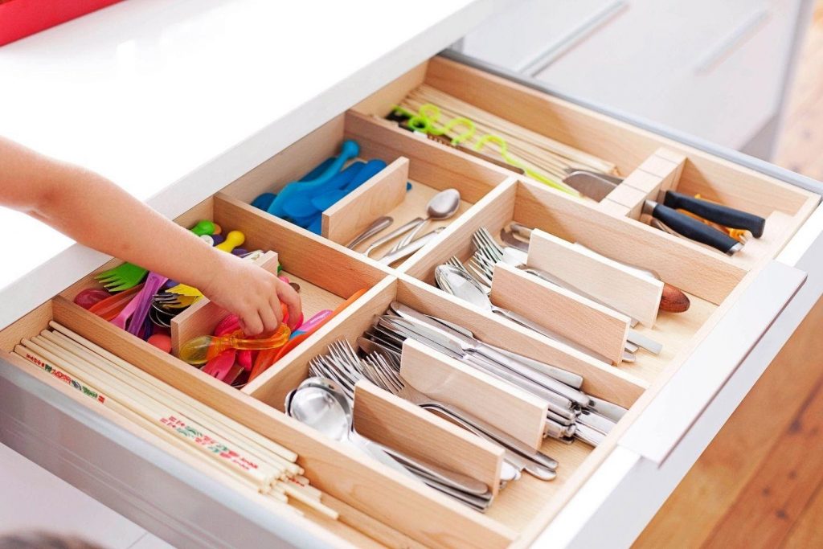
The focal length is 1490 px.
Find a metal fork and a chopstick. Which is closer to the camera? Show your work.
Metal fork: at (396, 385), depth: about 102.6 cm
Chopstick: at (175, 418), depth: about 93.2 cm
Depths: 93.2 < 102.6
Closer to the camera: chopstick
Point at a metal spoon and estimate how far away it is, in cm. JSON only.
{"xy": [345, 432], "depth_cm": 96.5}
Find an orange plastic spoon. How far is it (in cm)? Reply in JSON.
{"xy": [294, 342], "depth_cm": 103.4}
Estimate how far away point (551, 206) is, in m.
1.174
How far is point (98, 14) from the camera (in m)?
1.169
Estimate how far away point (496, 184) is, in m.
1.203
